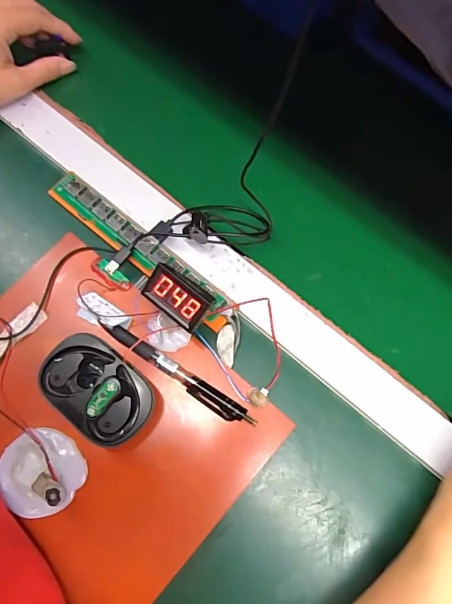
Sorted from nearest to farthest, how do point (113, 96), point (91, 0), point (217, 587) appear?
point (217, 587) < point (113, 96) < point (91, 0)

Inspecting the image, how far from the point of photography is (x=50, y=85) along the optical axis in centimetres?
44.0

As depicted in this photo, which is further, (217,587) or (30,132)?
(30,132)

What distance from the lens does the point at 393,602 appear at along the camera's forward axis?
253mm

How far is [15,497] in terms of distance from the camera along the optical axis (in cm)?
29.8

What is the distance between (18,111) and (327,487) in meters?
0.444

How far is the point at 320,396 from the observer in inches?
13.30

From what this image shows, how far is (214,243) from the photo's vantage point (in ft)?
1.261

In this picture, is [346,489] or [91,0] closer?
[346,489]

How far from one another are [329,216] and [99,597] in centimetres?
36.1

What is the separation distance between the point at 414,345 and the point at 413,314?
0.027 meters

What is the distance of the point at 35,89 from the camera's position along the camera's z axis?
0.436m

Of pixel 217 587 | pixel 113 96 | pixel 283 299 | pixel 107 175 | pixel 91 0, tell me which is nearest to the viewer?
pixel 217 587

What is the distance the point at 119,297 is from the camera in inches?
13.98

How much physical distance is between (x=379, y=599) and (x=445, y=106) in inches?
16.40

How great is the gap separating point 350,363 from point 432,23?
317 millimetres

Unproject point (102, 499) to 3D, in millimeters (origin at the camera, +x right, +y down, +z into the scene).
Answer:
(-91, 150, 300)

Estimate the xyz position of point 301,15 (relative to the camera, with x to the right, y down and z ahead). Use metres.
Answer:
(0.075, -0.273, 0.438)

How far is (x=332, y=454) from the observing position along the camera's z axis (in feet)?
1.052

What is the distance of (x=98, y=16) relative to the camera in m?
0.484

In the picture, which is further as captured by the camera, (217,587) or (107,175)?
(107,175)

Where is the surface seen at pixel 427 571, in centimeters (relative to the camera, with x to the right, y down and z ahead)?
(13.3, 17.9, 25.6)

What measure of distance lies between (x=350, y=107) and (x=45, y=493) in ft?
1.409
